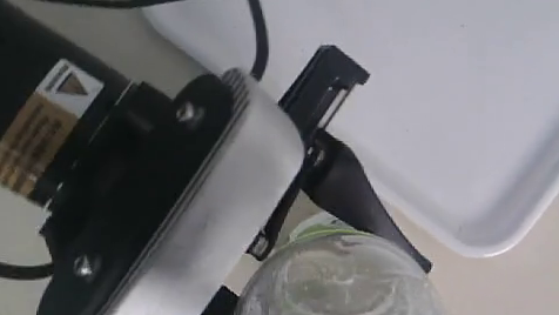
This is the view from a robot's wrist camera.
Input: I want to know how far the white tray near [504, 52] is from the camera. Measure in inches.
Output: 13.2 inches
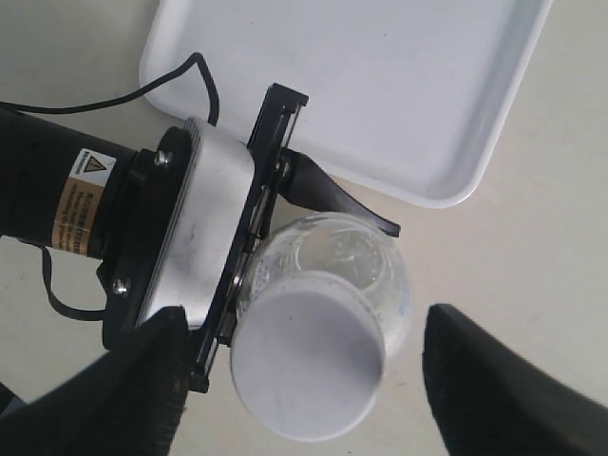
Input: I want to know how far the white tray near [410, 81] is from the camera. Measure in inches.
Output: 13.2 inches
